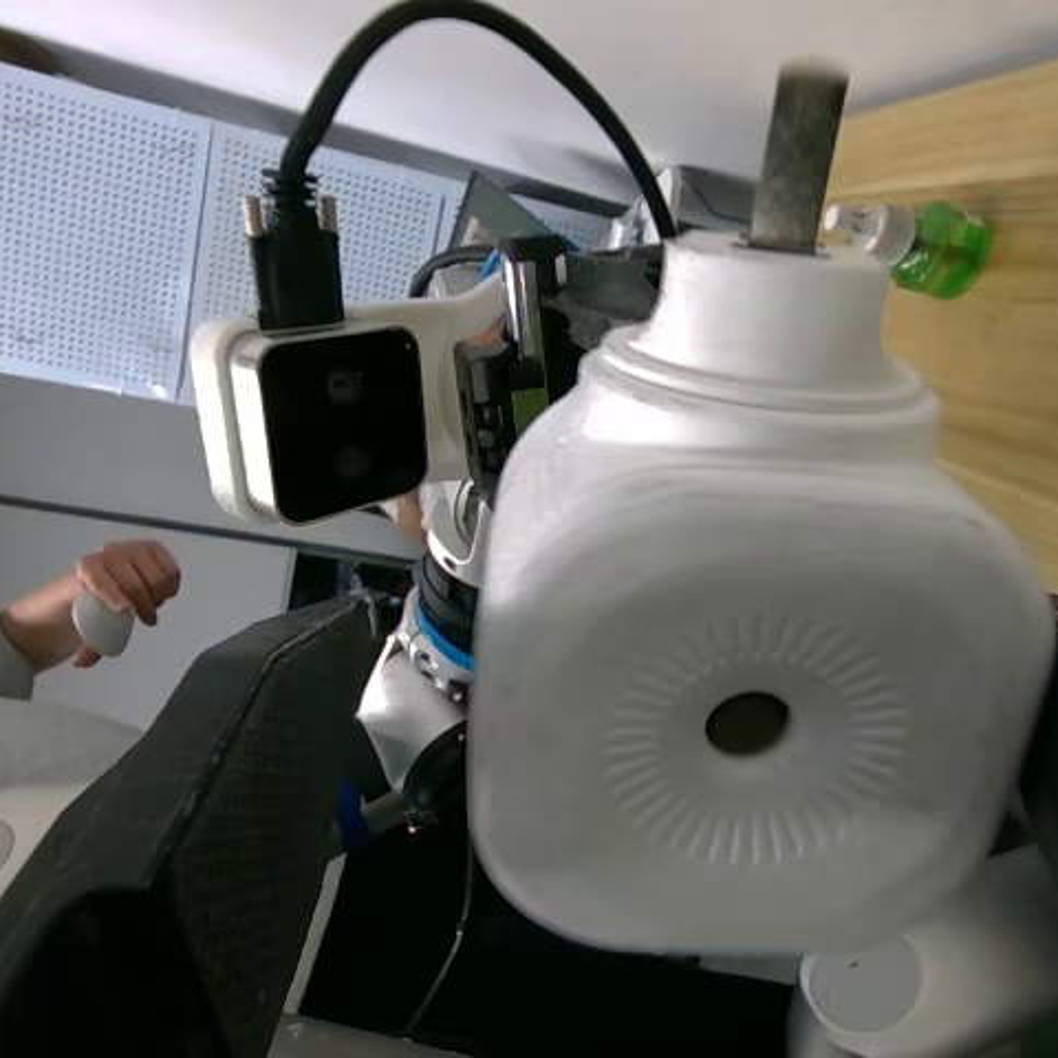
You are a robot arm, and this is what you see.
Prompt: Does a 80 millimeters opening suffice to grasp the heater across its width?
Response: Yes

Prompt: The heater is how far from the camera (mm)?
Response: Approximately 81 millimeters.

